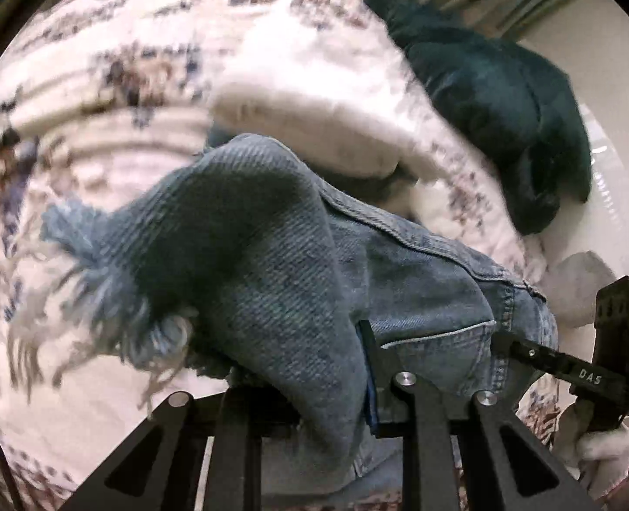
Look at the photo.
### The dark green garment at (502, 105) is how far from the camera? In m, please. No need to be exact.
0.50 meters

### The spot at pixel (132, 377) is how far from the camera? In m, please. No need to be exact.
0.18 meters

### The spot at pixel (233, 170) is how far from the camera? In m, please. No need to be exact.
0.07 meters

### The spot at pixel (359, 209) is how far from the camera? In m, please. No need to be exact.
0.14 meters

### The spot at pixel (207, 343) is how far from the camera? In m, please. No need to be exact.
0.08 meters

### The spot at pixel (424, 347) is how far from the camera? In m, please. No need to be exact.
0.14 meters

